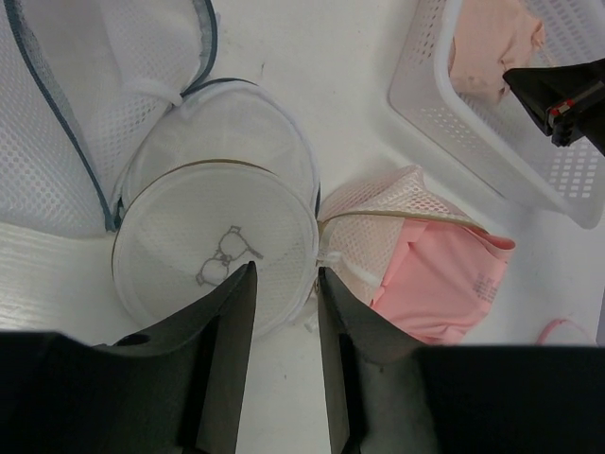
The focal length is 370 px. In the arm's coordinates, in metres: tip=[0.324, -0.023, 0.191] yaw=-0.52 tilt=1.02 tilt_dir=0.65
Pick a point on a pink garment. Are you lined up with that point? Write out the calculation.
Pink garment: pixel (446, 270)
Spot straight below the gripper: (182, 254)
Offset right in the picture ≈ 0.220 m
Offset up in the picture ≈ -0.014 m
Picture right, in the arm's axes = (cos(yaw), sin(yaw)) = (cos(-0.52), sin(-0.52)) = (0.868, -0.497)
Picture up, in the arm's axes = (-sin(yaw), cos(yaw)) = (0.497, 0.868)
Move = offset right × picture right + offset up × picture up = 0.220 × (0.868, -0.497) + (-0.014) × (0.497, 0.868) = (0.184, -0.121) m
Goal = tip + move = (0.324, -0.023) + (0.184, -0.121) = (0.508, -0.144) m
Distance to move = √(0.184² + (-0.121)²) = 0.220 m
Lined up (within 0.02 m)? 0.220 ≥ 0.02, so no
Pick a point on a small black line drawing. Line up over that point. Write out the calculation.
Small black line drawing: pixel (213, 273)
Spot straight below the gripper: (182, 254)
Offset right in the picture ≈ 0.025 m
Offset up in the picture ≈ -0.016 m
Picture right, in the arm's axes = (cos(yaw), sin(yaw)) = (cos(-0.52), sin(-0.52)) = (0.868, -0.497)
Picture up, in the arm's axes = (-sin(yaw), cos(yaw)) = (0.497, 0.868)
Move = offset right × picture right + offset up × picture up = 0.025 × (0.868, -0.497) + (-0.016) × (0.497, 0.868) = (0.014, -0.026) m
Goal = tip + move = (0.324, -0.023) + (0.014, -0.026) = (0.338, -0.049) m
Distance to move = √(0.014² + (-0.026)²) = 0.030 m
Lined up already (within 0.02 m)? 0.030 ≥ 0.02, so no
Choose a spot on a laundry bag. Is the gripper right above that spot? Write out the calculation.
Laundry bag: pixel (406, 251)
Spot straight below the gripper: (182, 254)
Offset right in the picture ≈ 0.204 m
Offset up in the picture ≈ 0.003 m
Picture right, in the arm's axes = (cos(yaw), sin(yaw)) = (cos(-0.52), sin(-0.52)) = (0.868, -0.497)
Picture up, in the arm's axes = (-sin(yaw), cos(yaw)) = (0.497, 0.868)
Move = offset right × picture right + offset up × picture up = 0.204 × (0.868, -0.497) + 0.003 × (0.497, 0.868) = (0.179, -0.099) m
Goal = tip + move = (0.324, -0.023) + (0.179, -0.099) = (0.503, -0.122) m
Distance to move = √(0.179² + (-0.099)²) = 0.205 m
Lined up (within 0.02 m)? 0.205 ≥ 0.02, so no
